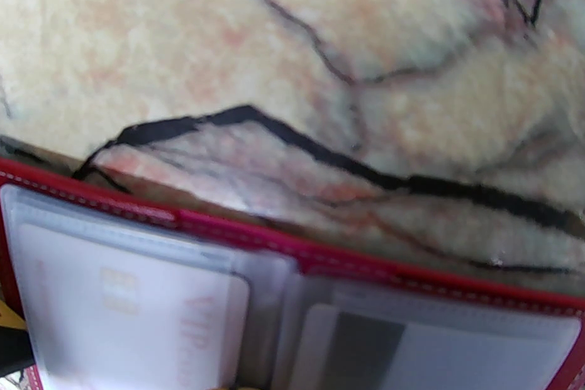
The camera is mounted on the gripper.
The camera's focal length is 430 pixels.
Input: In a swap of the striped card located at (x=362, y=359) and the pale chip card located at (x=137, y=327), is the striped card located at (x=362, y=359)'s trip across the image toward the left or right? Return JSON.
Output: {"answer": "left"}
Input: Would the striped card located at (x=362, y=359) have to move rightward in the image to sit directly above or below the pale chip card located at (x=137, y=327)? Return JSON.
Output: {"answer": "no"}
